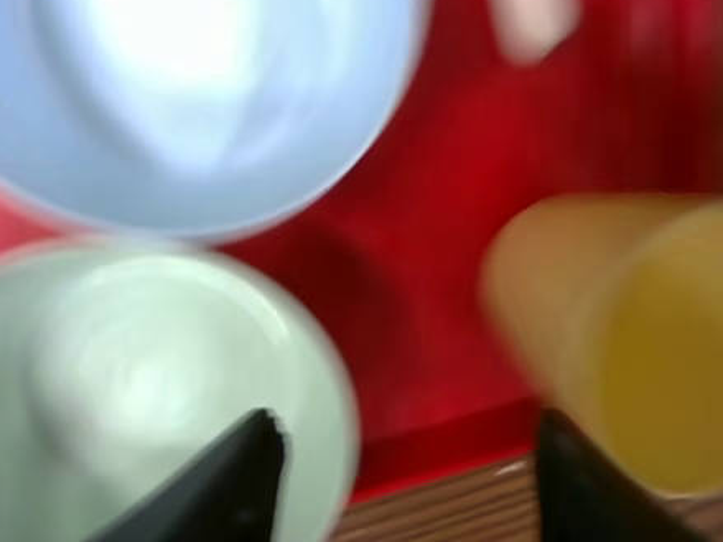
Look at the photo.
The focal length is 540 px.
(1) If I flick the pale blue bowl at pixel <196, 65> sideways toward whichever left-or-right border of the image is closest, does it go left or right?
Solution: left
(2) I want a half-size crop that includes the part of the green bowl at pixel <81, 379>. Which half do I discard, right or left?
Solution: right
